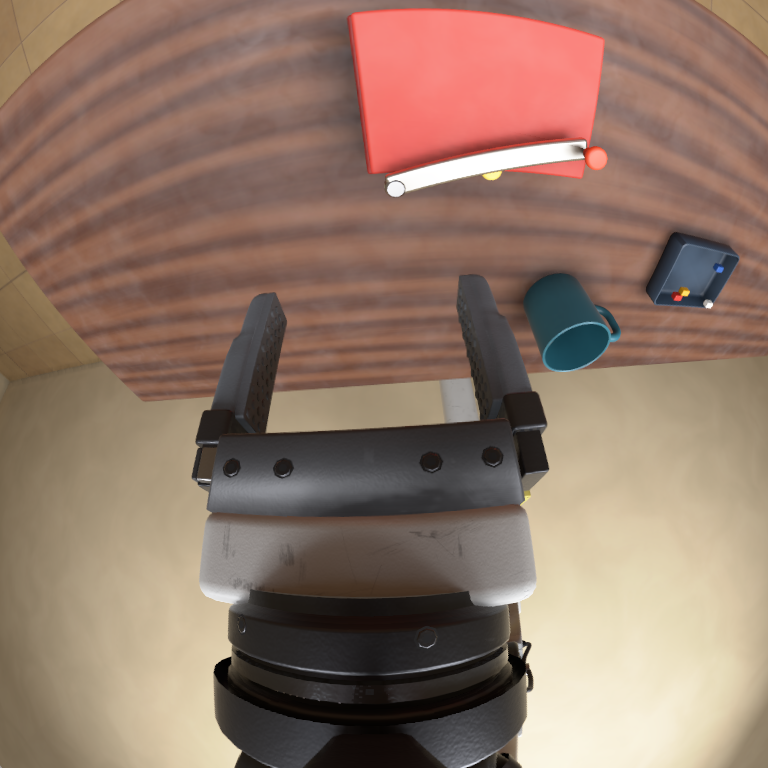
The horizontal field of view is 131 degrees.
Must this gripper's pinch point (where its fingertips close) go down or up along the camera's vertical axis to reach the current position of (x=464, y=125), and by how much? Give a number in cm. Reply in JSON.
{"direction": "up", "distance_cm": 14.7}

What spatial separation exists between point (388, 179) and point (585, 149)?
5.66 inches

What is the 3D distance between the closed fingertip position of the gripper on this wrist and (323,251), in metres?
0.246

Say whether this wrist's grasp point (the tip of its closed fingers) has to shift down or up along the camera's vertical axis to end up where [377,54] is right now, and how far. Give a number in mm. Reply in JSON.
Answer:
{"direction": "up", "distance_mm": 173}

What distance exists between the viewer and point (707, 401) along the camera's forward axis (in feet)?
3.834

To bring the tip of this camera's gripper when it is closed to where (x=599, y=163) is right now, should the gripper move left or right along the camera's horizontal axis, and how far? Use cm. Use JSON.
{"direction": "right", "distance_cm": 15.2}

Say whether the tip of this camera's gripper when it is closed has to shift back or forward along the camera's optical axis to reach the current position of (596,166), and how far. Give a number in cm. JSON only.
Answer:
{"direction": "forward", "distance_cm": 3.6}

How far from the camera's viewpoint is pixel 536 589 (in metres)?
0.889

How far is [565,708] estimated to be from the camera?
0.612 m

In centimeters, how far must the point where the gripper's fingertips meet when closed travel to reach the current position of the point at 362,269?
25.4

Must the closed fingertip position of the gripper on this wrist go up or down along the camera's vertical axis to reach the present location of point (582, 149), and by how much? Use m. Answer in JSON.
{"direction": "up", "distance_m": 0.134}

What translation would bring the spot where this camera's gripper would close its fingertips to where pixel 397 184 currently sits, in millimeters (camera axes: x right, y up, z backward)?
(16, 104, -78)

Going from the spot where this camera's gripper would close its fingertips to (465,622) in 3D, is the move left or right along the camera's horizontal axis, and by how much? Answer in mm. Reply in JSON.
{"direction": "right", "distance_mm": 19}

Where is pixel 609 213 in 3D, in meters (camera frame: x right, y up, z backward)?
(0.254, 0.192, -0.284)

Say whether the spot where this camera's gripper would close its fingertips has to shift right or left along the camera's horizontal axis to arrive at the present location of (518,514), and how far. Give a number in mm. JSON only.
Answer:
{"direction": "right", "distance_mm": 32}

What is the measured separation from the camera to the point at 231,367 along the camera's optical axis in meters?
0.100

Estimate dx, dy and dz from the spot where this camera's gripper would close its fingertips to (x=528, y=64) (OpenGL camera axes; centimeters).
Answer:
(10.2, 17.9, -1.0)

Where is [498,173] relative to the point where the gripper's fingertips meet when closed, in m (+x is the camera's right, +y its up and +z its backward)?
(0.088, 0.117, -0.072)
